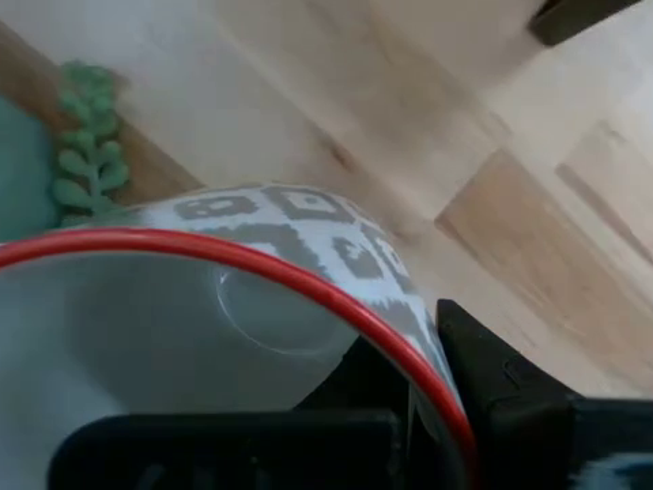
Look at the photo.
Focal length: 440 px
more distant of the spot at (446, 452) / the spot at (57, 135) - the spot at (57, 135)
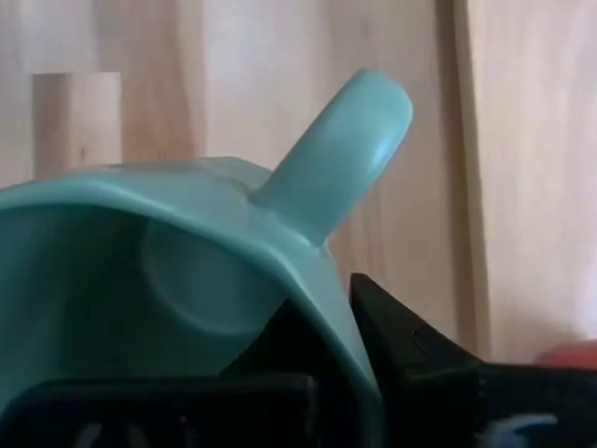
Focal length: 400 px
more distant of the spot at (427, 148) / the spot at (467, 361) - the spot at (427, 148)
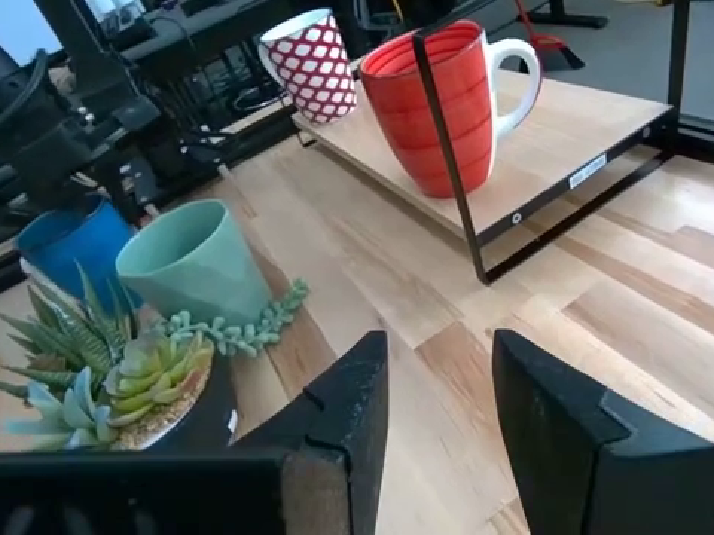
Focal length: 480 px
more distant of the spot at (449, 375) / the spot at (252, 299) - the spot at (252, 299)
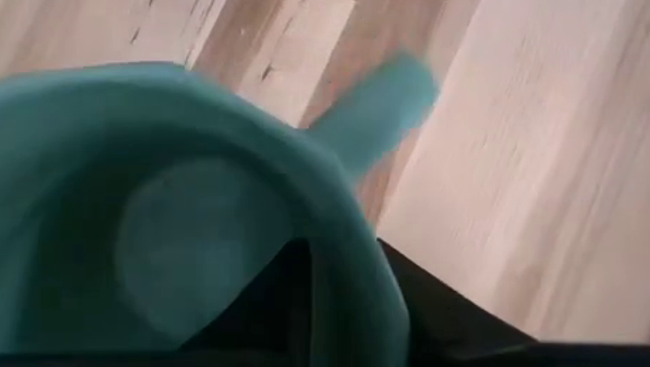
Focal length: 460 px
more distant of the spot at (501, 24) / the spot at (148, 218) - the spot at (501, 24)
